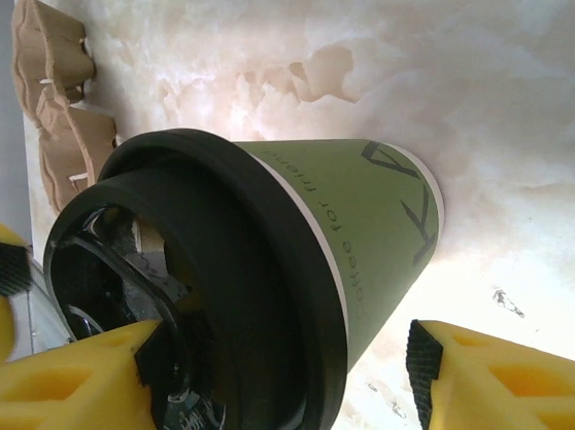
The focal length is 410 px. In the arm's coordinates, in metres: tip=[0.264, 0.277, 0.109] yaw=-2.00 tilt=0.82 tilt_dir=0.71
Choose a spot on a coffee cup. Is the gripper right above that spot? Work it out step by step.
Coffee cup: pixel (372, 235)
Going straight down, the gripper lands at: (292, 340)
Offset right in the picture ≈ 0.005 m
Offset up in the picture ≈ 0.021 m
Picture right, in the arm's axes = (cos(yaw), sin(yaw)) = (cos(-2.00), sin(-2.00)) = (-0.416, -0.909)
Picture up, in the arm's axes = (-sin(yaw), cos(yaw)) = (0.909, -0.416)
Move = offset right × picture right + offset up × picture up = 0.005 × (-0.416, -0.909) + 0.021 × (0.909, -0.416) = (0.017, -0.013) m
Target = tip + move = (0.264, 0.277) + (0.017, -0.013) = (0.281, 0.264) m
Length of the move = √(0.017² + (-0.013)²) = 0.021 m
Lined up (within 0.02 m)? 0.021 ≥ 0.02, so no
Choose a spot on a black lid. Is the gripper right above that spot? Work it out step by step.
Black lid: pixel (217, 277)
Going straight down, the gripper lands at: (292, 340)
Offset right in the picture ≈ 0.002 m
Offset up in the picture ≈ 0.022 m
Picture right, in the arm's axes = (cos(yaw), sin(yaw)) = (cos(-2.00), sin(-2.00)) = (-0.416, -0.909)
Picture up, in the arm's axes = (-sin(yaw), cos(yaw)) = (0.909, -0.416)
Move = offset right × picture right + offset up × picture up = 0.002 × (-0.416, -0.909) + 0.022 × (0.909, -0.416) = (0.019, -0.011) m
Target = tip + move = (0.264, 0.277) + (0.019, -0.011) = (0.283, 0.266) m
Length of the move = √(0.019² + (-0.011)²) = 0.022 m
Lined up (within 0.02 m)? 0.022 ≥ 0.02, so no
